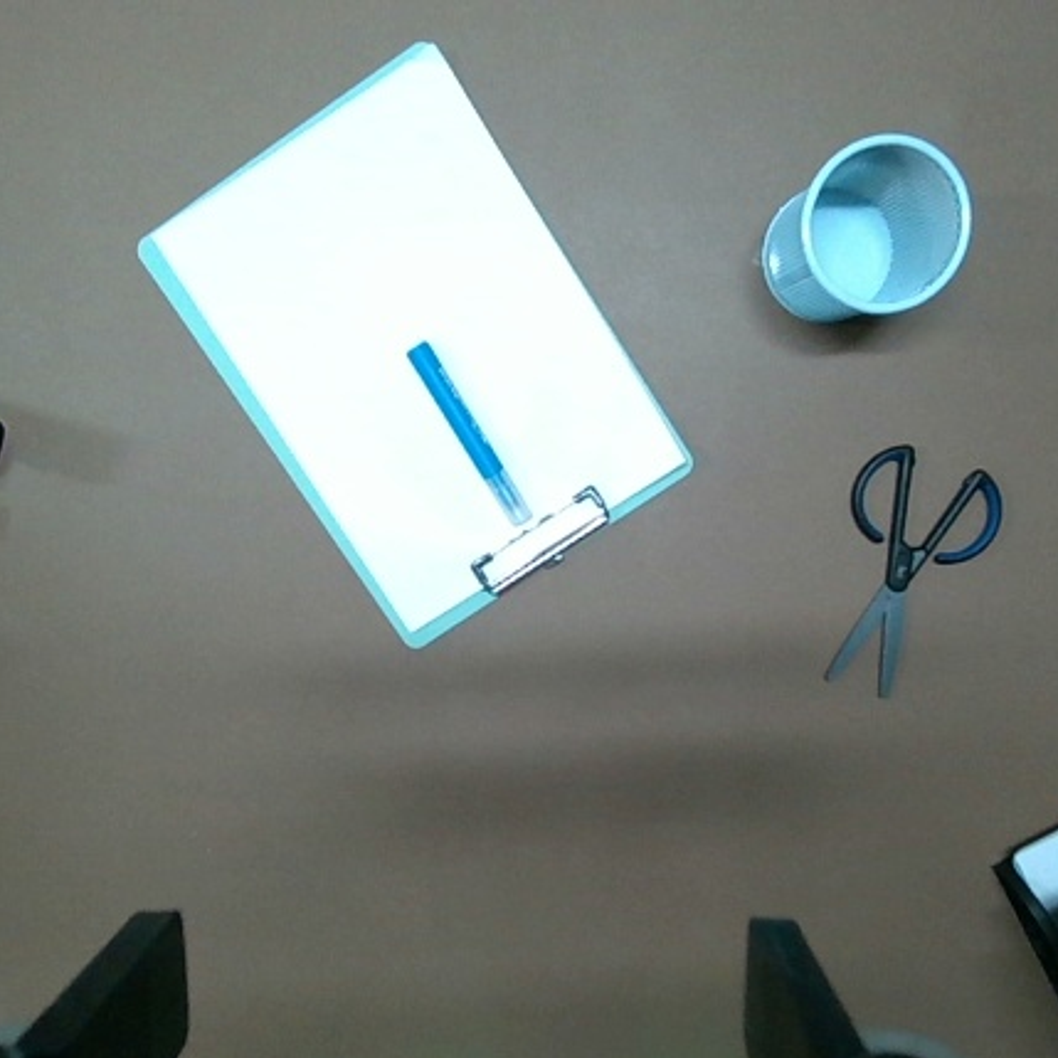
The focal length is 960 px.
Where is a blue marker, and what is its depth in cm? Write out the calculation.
Pixel: (420, 356)
Endpoints: (416, 346), (521, 521)
Apparent size = √((521 − 416)² + (521 − 346)²) = 204 px
True size ≈ 12.7 cm
Depth = focal length × true size ÷ apparent size = 960 × 12.7 ÷ 204 = 59.8 cm
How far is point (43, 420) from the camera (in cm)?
61.0
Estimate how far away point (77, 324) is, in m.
0.601
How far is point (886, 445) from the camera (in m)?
0.609
